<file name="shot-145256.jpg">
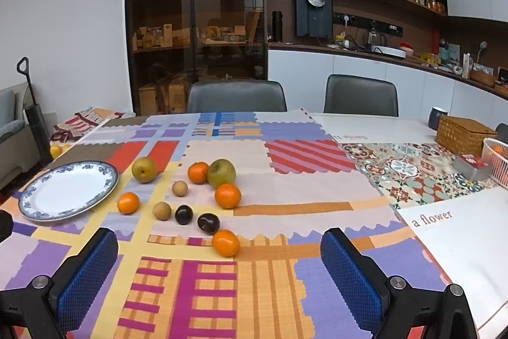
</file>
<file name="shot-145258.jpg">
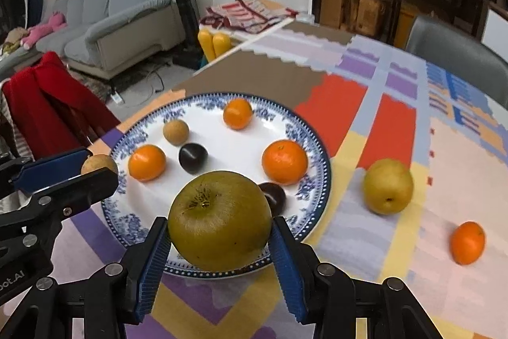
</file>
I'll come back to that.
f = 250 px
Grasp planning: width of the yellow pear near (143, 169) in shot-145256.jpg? 48 mm
